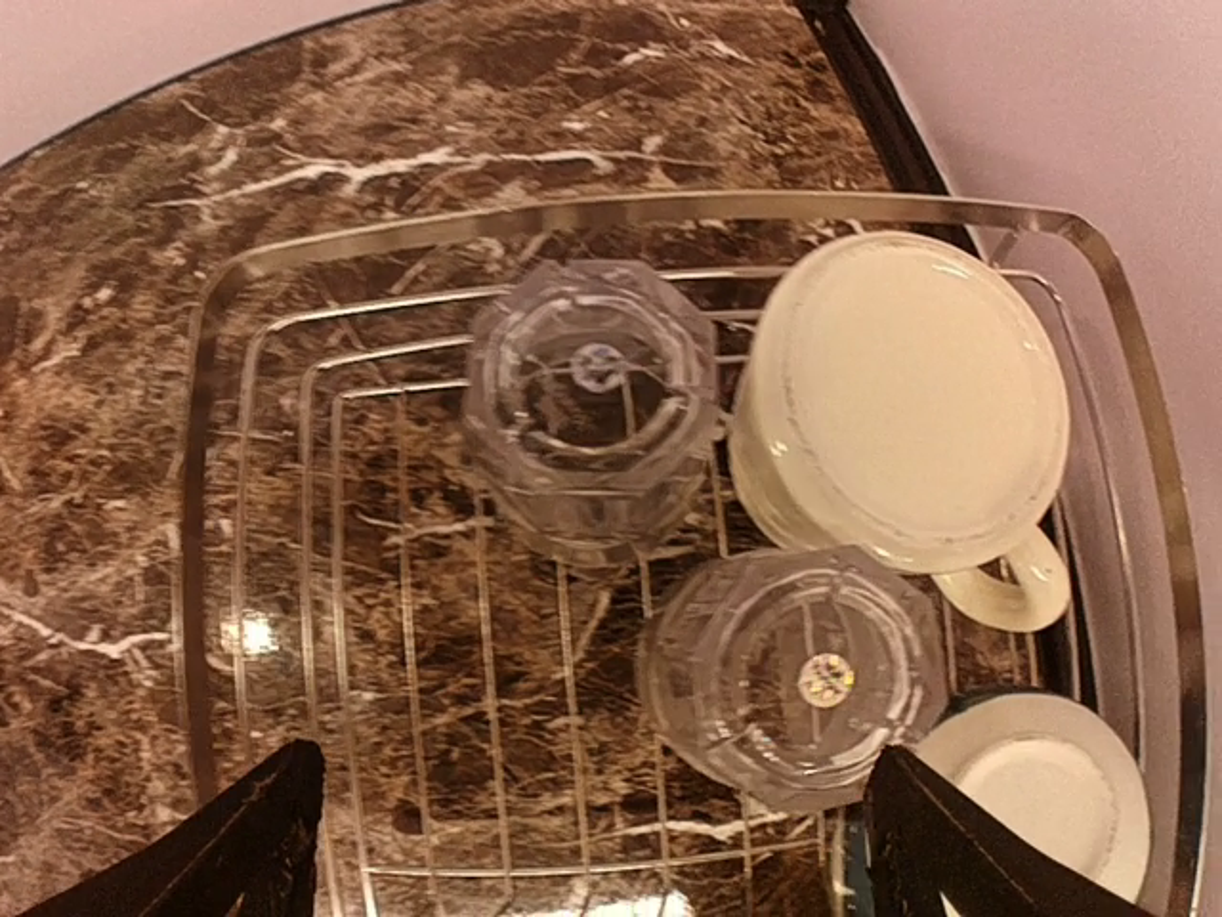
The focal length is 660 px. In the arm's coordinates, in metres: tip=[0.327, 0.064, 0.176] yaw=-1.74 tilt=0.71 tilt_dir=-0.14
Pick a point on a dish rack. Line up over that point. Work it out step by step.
Dish rack: pixel (363, 610)
Spot straight below the gripper: (607, 696)
Offset right in the picture ≈ -0.102 m
Offset up in the picture ≈ 0.032 m
Picture right, in the arm's axes = (cos(yaw), sin(yaw)) = (cos(-1.74), sin(-1.74)) = (-0.168, -0.986)
Picture up, in the arm's axes = (-sin(yaw), cos(yaw)) = (0.986, -0.168)
Move = offset right × picture right + offset up × picture up = -0.102 × (-0.168, -0.986) + 0.032 × (0.986, -0.168) = (0.049, 0.095) m
New position = tip + move = (0.327, 0.064) + (0.049, 0.095) = (0.376, 0.159) m
Length of the move = √(0.049² + 0.095²) = 0.107 m
Already lined up (within 0.02 m)? 0.107 ≥ 0.02, so no
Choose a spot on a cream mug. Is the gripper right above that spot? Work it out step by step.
Cream mug: pixel (902, 425)
Spot straight below the gripper: (607, 696)
Offset right in the picture ≈ 0.079 m
Offset up in the picture ≈ 0.075 m
Picture right, in the arm's axes = (cos(yaw), sin(yaw)) = (cos(-1.74), sin(-1.74)) = (-0.168, -0.986)
Picture up, in the arm's axes = (-sin(yaw), cos(yaw)) = (0.986, -0.168)
Move = offset right × picture right + offset up × picture up = 0.079 × (-0.168, -0.986) + 0.075 × (0.986, -0.168) = (0.061, -0.090) m
New position = tip + move = (0.327, 0.064) + (0.061, -0.090) = (0.388, -0.026) m
Length of the move = √(0.061² + (-0.090)²) = 0.109 m
Lined up (within 0.02 m)? 0.109 ≥ 0.02, so no
